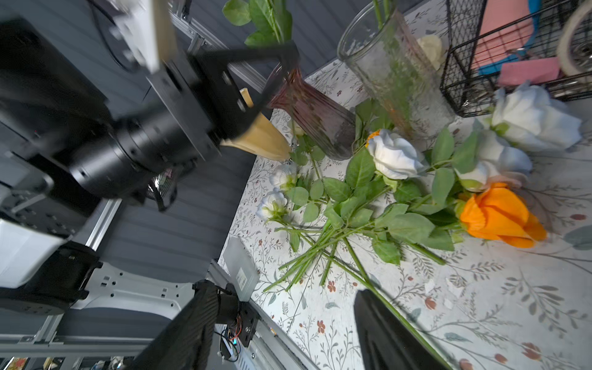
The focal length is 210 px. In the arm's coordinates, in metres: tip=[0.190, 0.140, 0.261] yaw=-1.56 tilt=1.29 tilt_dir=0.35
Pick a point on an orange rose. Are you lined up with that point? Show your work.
Orange rose: at (496, 216)
Going straight down, the gripper lands at: (465, 335)
Offset right in the picture ≈ 0.079 m
Offset up in the picture ≈ 0.082 m
Picture right, in the arm's axes = (cos(yaw), sin(yaw)) = (cos(-1.56), sin(-1.56)) = (0.011, -1.000)
Picture up, in the arm's axes = (-sin(yaw), cos(yaw)) = (1.000, 0.011)
Move = offset right × picture right + offset up × picture up = 0.079 × (0.011, -1.000) + 0.082 × (1.000, 0.011) = (0.083, -0.078) m
Goal = tip + move = (0.190, 0.140) + (0.083, -0.078) = (0.273, 0.062) m
Length of the move = √(0.083² + (-0.078)²) = 0.114 m
Lined up (within 0.02 m)? 0.114 ≥ 0.02, so no
